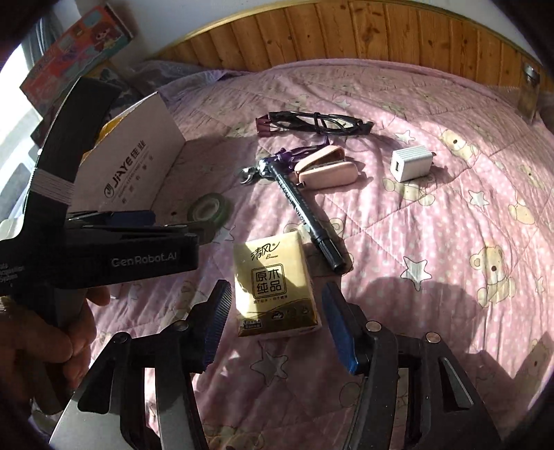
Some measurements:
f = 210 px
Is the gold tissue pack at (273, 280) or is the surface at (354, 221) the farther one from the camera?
surface at (354, 221)
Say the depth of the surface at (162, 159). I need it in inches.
12.1
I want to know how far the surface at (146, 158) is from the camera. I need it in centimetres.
27.0
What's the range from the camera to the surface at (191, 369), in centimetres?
6.2
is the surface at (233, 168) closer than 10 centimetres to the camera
no
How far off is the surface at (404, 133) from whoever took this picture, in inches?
9.3
